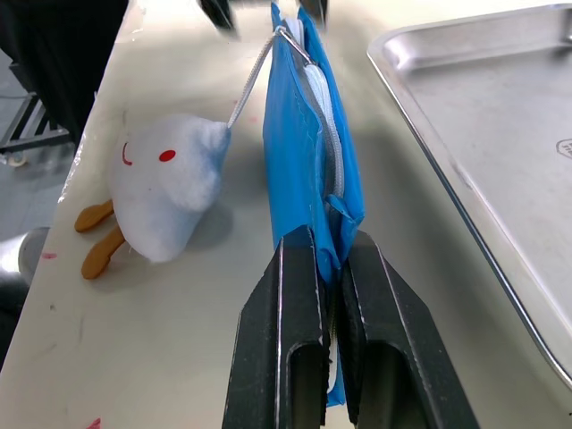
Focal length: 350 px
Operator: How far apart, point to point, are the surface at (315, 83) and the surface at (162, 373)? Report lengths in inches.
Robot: approx. 4.9 in
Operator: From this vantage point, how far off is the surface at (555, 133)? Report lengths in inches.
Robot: approx. 8.1 in
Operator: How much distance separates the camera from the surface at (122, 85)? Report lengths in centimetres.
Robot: approx. 31.6 cm
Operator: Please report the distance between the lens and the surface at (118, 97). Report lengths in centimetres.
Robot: approx. 30.1 cm
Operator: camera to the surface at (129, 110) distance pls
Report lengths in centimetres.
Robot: approx. 28.4 cm
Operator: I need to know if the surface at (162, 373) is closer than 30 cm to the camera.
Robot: yes
